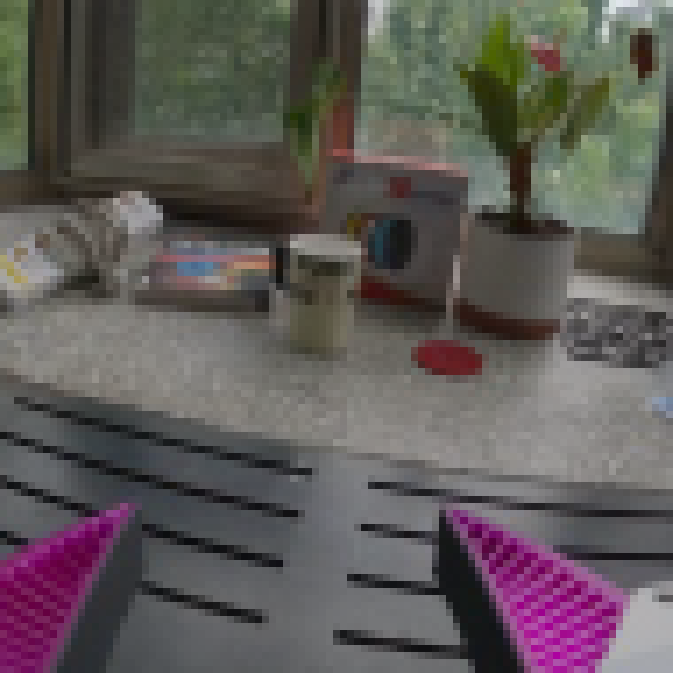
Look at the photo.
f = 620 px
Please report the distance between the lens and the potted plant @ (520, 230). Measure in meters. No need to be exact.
0.87 meters.
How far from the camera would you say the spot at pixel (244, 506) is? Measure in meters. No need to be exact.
0.52 meters.
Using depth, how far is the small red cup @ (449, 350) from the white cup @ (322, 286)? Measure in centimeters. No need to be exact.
20 centimeters.
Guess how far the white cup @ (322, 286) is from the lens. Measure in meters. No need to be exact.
0.72 meters.
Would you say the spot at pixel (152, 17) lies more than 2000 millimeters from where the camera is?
No.
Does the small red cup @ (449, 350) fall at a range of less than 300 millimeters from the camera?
No.
